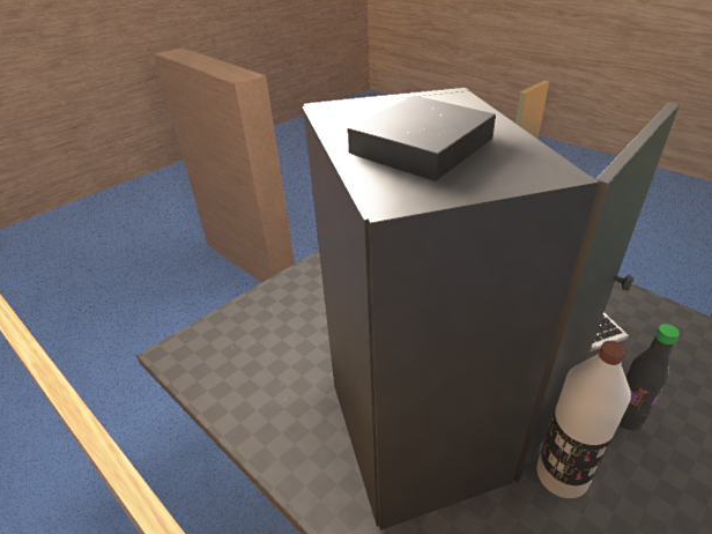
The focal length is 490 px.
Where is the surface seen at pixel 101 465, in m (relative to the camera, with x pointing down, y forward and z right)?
(0.172, 0.444, -0.219)

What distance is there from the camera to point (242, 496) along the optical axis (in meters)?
1.763

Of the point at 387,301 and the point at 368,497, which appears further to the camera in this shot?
the point at 368,497

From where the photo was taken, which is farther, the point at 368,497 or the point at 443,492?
the point at 368,497

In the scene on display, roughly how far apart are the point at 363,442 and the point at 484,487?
232mm

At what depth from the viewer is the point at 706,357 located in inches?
38.65

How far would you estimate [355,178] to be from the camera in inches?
18.76

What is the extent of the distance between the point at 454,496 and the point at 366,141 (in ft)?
1.906

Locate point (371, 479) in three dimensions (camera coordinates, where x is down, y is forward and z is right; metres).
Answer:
(0.309, 0.708, 0.024)

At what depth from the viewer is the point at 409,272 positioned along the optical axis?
0.457m

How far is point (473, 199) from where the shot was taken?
0.436 meters

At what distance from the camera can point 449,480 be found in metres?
0.726

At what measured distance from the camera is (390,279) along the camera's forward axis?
1.493 ft

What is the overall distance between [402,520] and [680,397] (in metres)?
0.605

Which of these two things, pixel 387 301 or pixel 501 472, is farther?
pixel 501 472

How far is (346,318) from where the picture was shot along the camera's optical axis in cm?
63.8

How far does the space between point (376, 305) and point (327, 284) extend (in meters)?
0.295
